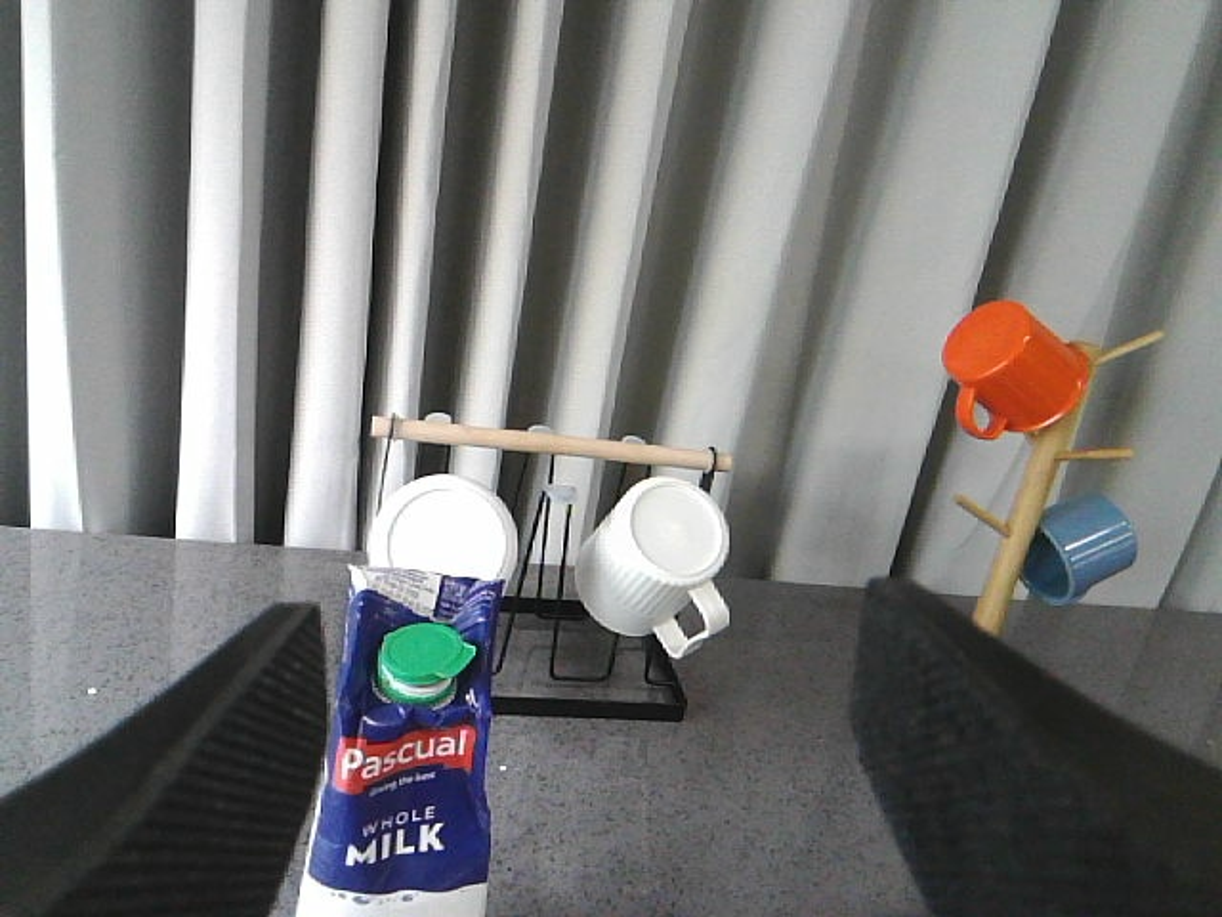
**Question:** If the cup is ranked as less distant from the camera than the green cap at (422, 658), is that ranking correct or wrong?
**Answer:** wrong

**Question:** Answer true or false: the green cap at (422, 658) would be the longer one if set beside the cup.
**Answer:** false

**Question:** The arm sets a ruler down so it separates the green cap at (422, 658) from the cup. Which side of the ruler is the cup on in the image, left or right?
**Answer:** right

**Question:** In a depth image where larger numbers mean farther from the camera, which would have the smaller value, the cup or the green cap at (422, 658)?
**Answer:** the green cap

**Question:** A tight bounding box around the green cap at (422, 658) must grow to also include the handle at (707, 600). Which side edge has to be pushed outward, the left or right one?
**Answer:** right

